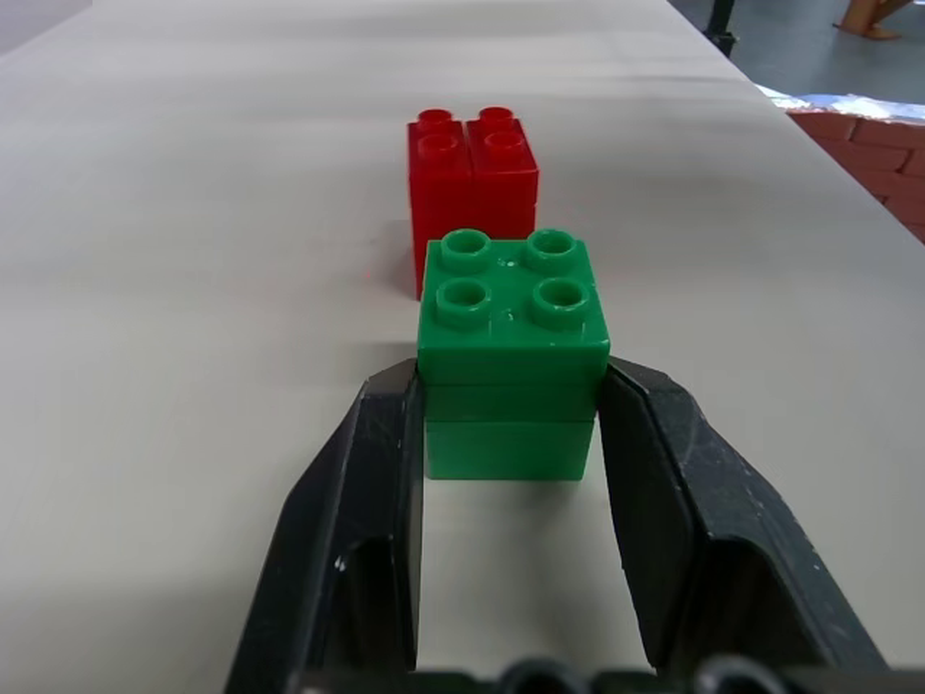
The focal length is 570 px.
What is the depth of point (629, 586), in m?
0.094
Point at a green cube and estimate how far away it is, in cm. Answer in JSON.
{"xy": [510, 339], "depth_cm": 9.4}
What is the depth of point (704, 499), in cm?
6.4
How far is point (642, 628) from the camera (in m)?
0.086
